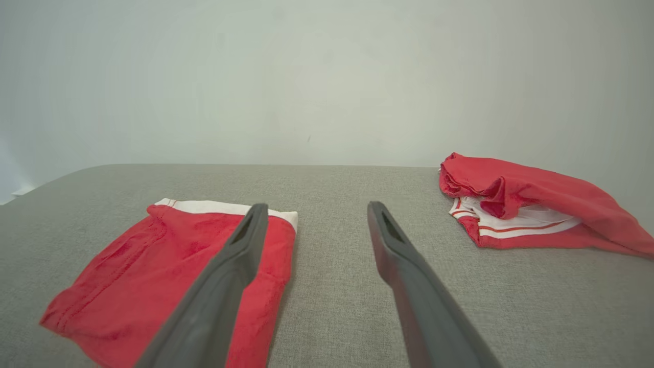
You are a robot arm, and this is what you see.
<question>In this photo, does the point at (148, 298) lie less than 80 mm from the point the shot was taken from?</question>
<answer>No</answer>
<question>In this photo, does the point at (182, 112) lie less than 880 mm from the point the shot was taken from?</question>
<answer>Yes</answer>
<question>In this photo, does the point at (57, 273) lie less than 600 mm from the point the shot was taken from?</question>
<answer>Yes</answer>
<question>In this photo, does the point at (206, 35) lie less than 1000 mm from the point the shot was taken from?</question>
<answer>Yes</answer>
